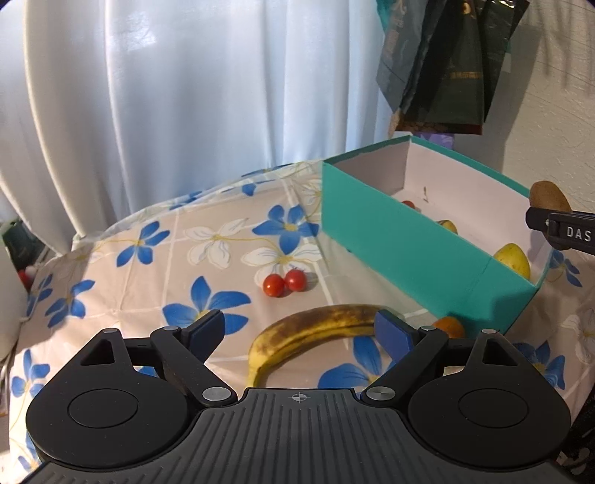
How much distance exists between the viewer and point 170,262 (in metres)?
0.37

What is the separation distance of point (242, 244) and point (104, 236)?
28.6cm

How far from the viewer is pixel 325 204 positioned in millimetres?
374

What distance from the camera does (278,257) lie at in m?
0.37

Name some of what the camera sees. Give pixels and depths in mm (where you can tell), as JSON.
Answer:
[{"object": "partly hidden orange fruit", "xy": [448, 328]}, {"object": "flower-patterned bench cloth", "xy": [208, 238], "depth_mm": 412}, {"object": "spotted yellow banana", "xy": [316, 335], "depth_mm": 253}]

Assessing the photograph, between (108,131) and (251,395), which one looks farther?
(108,131)

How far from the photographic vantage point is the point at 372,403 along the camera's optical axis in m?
0.06

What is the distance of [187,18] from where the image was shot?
0.34 m

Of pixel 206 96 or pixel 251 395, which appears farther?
pixel 206 96

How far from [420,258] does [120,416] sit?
11.10 inches

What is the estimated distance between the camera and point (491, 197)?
0.35 m

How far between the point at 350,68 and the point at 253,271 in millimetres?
470

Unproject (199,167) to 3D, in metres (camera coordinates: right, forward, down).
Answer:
(-0.204, 0.541, -0.163)

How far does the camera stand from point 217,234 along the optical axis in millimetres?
417

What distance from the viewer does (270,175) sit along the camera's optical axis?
53.5 centimetres

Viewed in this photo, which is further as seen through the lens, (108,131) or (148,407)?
(108,131)

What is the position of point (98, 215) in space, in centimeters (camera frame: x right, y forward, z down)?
(-40.9, 46.2, -6.3)

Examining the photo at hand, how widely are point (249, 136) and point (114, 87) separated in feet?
0.98
